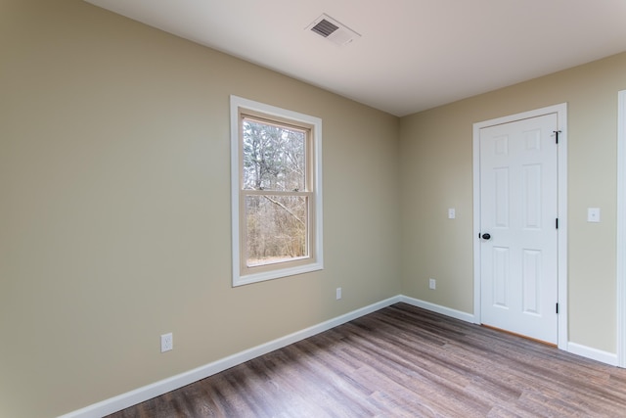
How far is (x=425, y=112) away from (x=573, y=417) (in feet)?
10.2

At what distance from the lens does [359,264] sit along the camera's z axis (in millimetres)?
3291

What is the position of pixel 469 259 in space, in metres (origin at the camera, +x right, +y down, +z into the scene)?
(1.80, 0.58, 3.13)

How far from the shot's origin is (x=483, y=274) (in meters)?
3.02

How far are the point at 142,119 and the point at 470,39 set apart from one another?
243 cm

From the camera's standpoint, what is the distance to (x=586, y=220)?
2.35 m

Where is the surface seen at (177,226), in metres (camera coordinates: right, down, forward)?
(-0.99, 0.13, 2.01)

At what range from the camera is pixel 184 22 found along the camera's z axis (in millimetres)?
1842

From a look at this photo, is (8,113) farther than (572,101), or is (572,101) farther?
(572,101)

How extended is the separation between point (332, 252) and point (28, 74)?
2623mm

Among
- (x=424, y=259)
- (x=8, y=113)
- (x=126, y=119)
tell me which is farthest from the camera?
(x=424, y=259)

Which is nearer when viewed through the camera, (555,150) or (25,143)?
(25,143)

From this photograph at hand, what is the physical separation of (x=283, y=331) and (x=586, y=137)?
3.18 metres

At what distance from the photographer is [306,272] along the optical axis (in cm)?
277

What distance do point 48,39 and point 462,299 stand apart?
4.17 metres

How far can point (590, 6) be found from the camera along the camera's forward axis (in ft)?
5.56

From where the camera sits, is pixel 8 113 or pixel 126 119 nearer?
pixel 8 113

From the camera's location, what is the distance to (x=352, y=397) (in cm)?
189

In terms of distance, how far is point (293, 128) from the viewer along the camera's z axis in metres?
2.75

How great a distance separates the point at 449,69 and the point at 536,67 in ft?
2.45

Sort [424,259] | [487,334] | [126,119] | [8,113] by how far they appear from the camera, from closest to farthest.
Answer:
[8,113], [126,119], [487,334], [424,259]

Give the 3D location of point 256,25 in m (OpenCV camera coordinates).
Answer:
(-0.39, -1.25, 1.87)

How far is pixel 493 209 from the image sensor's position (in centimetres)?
294
